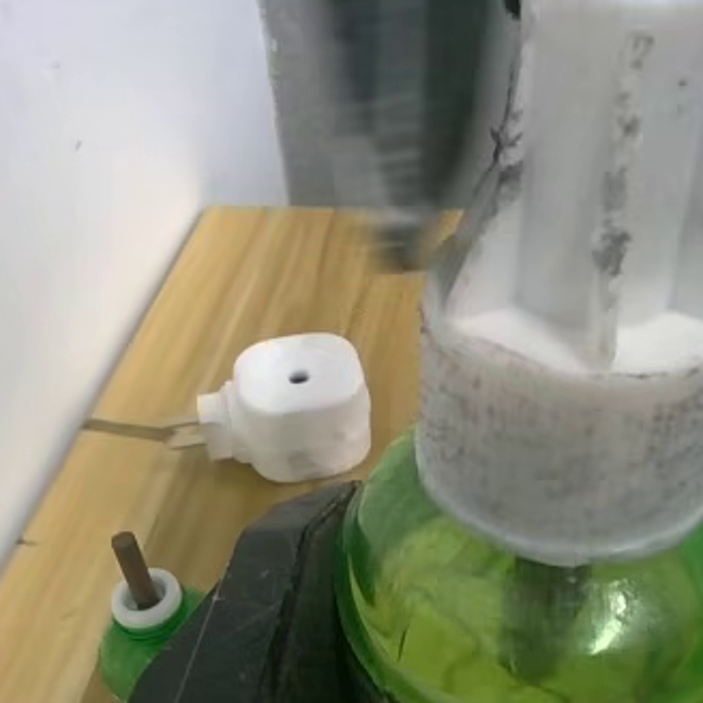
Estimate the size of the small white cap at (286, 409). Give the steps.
Actual size ≈ 6.7 cm
Opposite edges: (202, 424), (366, 396)
Apparent size = sqrt((366 - 202)^2 + (424 - 396)^2) = 166 px
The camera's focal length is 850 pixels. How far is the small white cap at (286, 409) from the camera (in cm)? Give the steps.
Depth = focal length * actual size / apparent size = 850 * 6.7 / 166 = 34.3 cm
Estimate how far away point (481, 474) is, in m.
0.06
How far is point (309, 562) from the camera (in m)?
0.07
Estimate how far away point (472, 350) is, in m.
0.06
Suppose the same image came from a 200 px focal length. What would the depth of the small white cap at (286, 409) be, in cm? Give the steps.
Depth = focal length * actual size / apparent size = 200 * 6.7 / 166 = 8.1 cm
